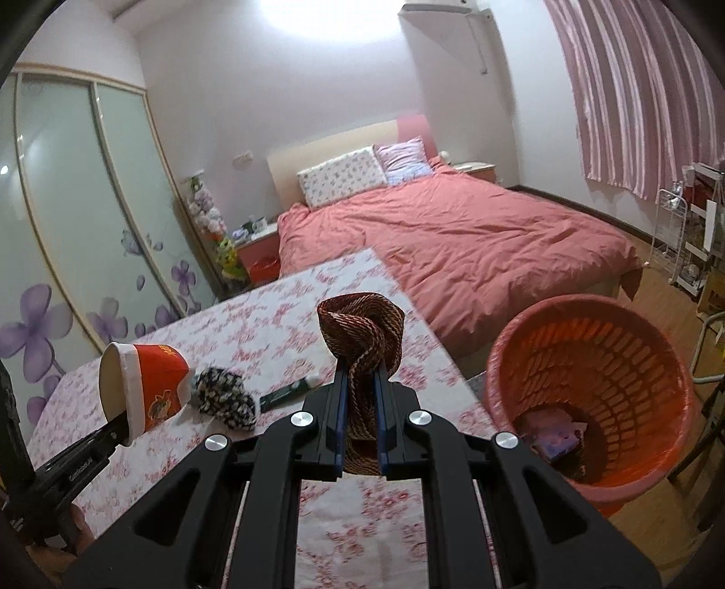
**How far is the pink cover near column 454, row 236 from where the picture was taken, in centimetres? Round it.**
~111 centimetres

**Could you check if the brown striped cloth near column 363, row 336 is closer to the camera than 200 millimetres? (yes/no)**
Yes

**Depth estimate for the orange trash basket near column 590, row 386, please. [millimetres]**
~320 millimetres

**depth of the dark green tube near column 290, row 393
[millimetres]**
~287 millimetres

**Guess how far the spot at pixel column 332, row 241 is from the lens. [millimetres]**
~1399 millimetres

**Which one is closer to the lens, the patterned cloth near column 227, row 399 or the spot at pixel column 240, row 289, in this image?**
The patterned cloth near column 227, row 399

